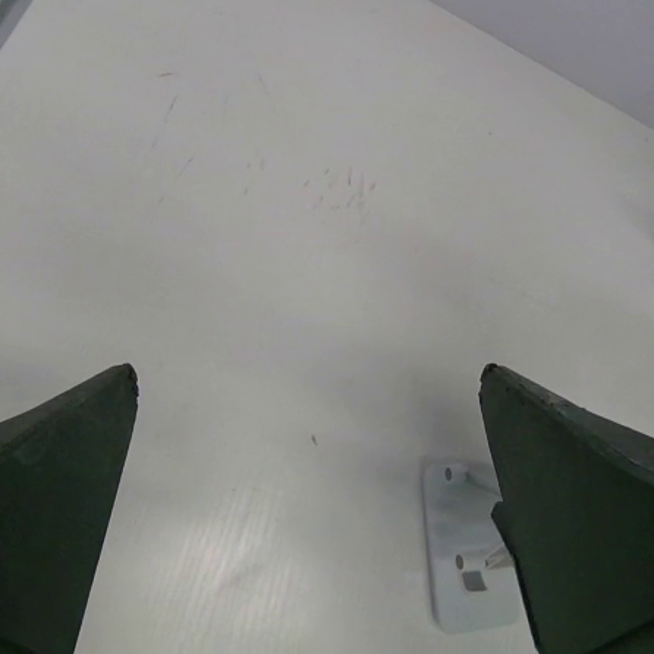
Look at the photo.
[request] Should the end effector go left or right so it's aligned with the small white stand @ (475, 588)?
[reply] right
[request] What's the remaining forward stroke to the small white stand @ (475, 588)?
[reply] approximately 2.1 centimeters
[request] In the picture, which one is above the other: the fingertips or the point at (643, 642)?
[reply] the fingertips
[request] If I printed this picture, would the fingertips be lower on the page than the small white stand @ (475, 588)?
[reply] no
